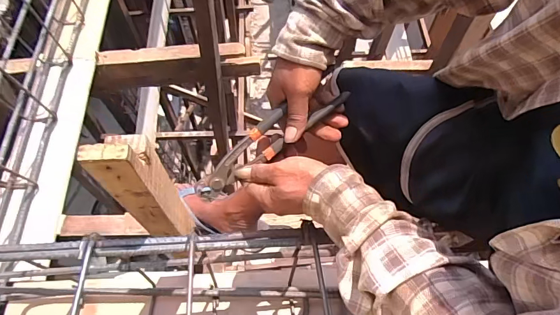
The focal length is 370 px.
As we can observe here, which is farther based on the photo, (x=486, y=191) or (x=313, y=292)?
(x=313, y=292)

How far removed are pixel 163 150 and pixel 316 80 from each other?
2273 mm

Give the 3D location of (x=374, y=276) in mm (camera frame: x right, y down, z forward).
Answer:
(82, 104, 318)

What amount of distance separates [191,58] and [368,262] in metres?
0.923

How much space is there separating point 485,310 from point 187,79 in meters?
1.069

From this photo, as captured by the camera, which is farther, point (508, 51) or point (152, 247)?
point (152, 247)

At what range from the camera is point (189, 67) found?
112.1 cm

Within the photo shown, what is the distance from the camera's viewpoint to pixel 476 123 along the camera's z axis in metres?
0.437

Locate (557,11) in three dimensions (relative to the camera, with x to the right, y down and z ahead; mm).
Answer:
(188, -99, 248)

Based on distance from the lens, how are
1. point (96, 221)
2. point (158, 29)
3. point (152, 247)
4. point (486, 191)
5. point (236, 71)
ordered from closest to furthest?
point (486, 191), point (152, 247), point (96, 221), point (236, 71), point (158, 29)

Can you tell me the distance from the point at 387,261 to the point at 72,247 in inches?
15.29

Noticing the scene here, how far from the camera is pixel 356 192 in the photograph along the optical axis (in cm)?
36.7

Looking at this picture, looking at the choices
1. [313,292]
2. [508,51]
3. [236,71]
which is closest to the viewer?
[508,51]

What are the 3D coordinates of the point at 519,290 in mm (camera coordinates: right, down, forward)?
(162, 90, 247)

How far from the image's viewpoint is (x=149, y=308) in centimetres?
74.4

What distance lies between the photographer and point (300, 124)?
1.418 feet

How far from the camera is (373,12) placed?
0.392 meters

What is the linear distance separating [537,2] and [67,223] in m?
0.931

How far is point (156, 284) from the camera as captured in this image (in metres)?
0.760

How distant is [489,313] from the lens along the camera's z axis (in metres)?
0.273

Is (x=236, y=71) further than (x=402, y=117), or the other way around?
(x=236, y=71)

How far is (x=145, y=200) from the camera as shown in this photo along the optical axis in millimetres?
462

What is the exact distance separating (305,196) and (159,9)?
2481mm
